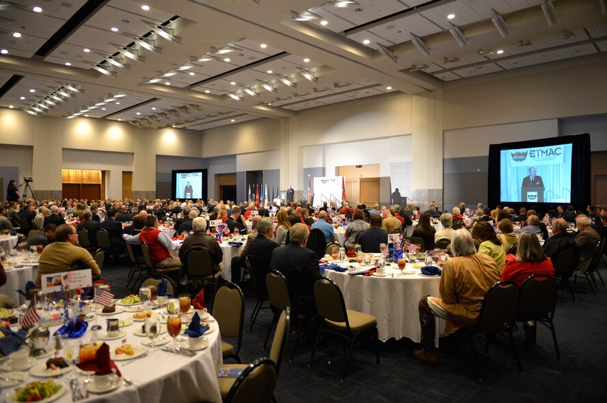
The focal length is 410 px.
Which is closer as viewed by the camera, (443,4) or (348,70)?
(443,4)

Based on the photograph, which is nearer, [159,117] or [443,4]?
[443,4]

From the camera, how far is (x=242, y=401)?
204 centimetres

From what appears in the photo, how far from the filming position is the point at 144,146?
24.7 metres

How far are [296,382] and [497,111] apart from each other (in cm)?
1387

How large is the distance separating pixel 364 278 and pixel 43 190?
21300mm

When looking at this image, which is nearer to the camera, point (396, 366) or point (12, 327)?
point (12, 327)

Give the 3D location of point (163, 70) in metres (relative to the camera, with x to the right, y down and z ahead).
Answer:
(-4.60, -4.29, 13.39)

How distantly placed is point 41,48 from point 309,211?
9.60 metres

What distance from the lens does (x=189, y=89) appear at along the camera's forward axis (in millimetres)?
16922

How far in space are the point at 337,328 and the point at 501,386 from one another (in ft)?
5.08

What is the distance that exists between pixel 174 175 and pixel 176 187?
0.72 meters

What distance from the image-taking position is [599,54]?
12.5 metres

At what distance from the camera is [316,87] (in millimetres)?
15891

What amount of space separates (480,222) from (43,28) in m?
11.2

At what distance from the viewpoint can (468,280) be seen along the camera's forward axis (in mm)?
3811

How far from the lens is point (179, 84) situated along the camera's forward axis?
632 inches

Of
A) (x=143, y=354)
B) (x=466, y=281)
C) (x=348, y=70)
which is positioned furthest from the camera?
(x=348, y=70)

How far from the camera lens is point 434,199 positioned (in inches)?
644

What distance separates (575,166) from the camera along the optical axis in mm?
12086

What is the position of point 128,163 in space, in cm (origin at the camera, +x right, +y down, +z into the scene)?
(-1044, -228, 2438)

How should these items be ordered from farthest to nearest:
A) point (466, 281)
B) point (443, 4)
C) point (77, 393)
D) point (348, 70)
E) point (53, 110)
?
point (53, 110) → point (348, 70) → point (443, 4) → point (466, 281) → point (77, 393)

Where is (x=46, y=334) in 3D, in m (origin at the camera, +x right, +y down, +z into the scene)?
(-1.47, 0.76, 2.34)
